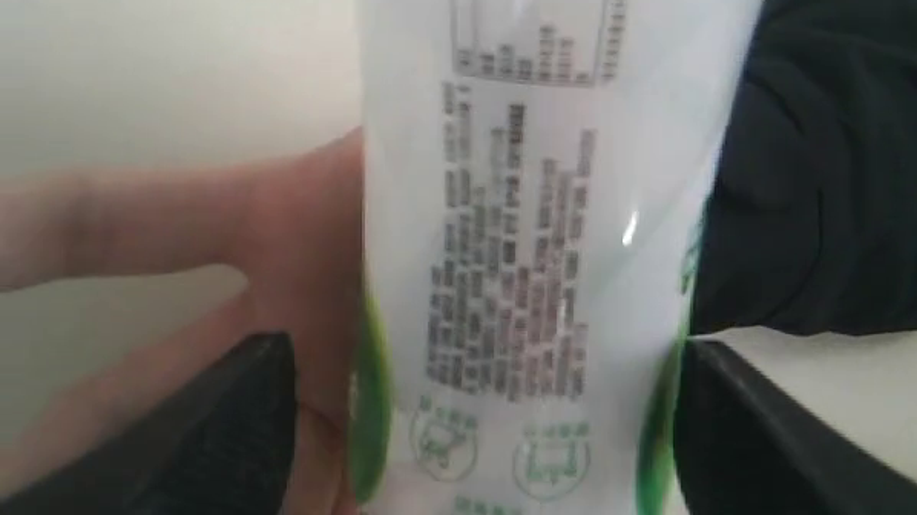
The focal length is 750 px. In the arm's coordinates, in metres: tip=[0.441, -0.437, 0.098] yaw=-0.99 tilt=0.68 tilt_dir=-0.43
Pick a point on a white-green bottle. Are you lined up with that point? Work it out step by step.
White-green bottle: pixel (488, 483)
Going straight down, the gripper lands at: (498, 391)
Error right in the picture ≈ -0.011 m
Error up in the picture ≈ -0.007 m
Picture right, in the arm's axes = (cos(yaw), sin(yaw)) = (cos(-0.99), sin(-0.99)) = (0.549, -0.836)
Picture up, in the arm's axes = (-sin(yaw), cos(yaw)) = (0.836, 0.549)
Move = error right × picture right + error up × picture up = -0.011 × (0.549, -0.836) + (-0.007) × (0.836, 0.549) = (-0.012, 0.005) m
Target = tip + move = (0.441, -0.437) + (-0.012, 0.005) = (0.429, -0.432) m
Length of the move = √((-0.012)² + 0.005²) = 0.013 m
Lined up (within 0.02 m)? 0.013 < 0.02, so yes
